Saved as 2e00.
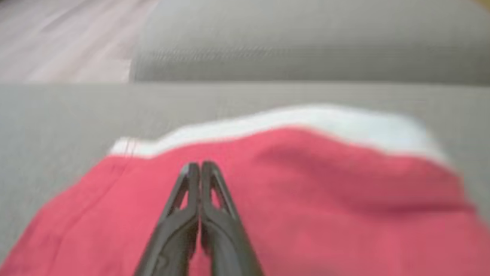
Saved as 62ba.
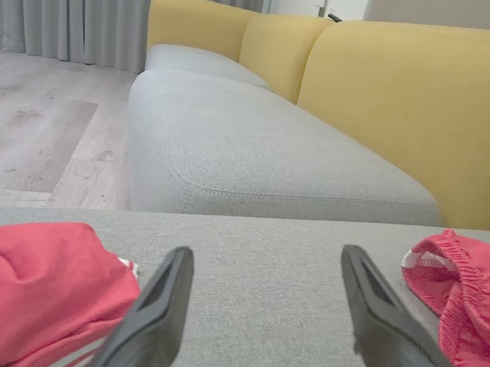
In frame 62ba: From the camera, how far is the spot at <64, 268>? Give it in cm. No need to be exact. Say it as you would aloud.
nineteen centimetres
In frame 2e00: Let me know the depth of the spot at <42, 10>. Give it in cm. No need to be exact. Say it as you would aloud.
one hundred seventy centimetres
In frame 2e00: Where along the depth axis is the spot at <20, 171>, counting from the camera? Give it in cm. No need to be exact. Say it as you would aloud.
seventeen centimetres
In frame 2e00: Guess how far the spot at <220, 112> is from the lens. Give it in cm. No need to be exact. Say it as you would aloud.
twenty-three centimetres
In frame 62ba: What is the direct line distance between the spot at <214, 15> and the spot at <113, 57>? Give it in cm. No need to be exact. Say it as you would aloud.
one hundred seventeen centimetres
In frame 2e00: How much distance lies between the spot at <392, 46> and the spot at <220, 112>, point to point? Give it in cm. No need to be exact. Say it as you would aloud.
thirty centimetres
